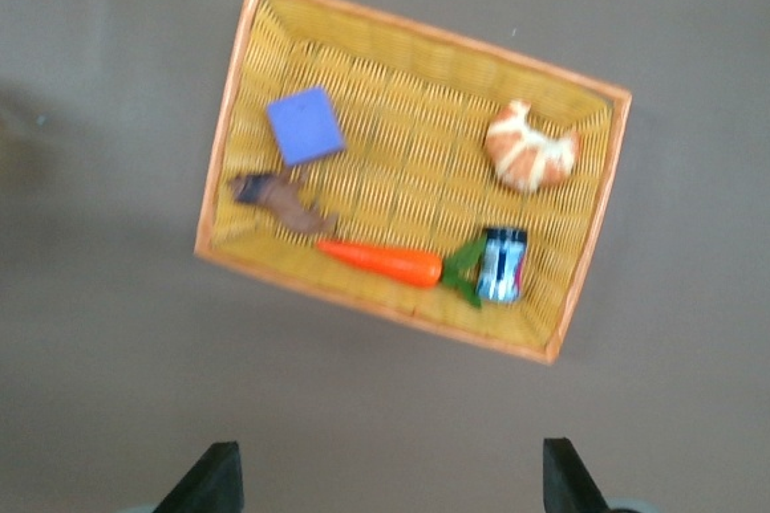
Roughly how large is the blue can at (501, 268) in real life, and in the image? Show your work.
Real span ≈ 7.8 cm
Opposite edges: (497, 301), (507, 228)
Span in the image = √((507 − 497)² + (301 − 228)²) = 74 px
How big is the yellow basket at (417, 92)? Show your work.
Real span ≈ 39.4 cm
Opposite edges: (220, 115), (599, 230)
Span in the image = √((599 − 220)² + (230 − 115)²) = 396 px
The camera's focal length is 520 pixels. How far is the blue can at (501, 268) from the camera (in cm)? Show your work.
Depth = focal length × real span / span in the image = 520 × 7.8 / 74 = 54.8 cm
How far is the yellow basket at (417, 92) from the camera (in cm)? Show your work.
Depth = focal length × real span / span in the image = 520 × 39.4 / 396 = 51.7 cm
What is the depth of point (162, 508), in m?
0.11
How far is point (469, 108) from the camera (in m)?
0.57
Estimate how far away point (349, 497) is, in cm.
61.7
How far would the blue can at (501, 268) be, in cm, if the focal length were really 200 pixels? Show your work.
Depth = focal length × real span / span in the image = 200 × 7.8 / 74 = 21.1 cm
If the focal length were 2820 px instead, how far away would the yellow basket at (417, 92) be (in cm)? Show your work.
Depth = focal length × real span / span in the image = 2820 × 39.4 / 396 = 280.6 cm
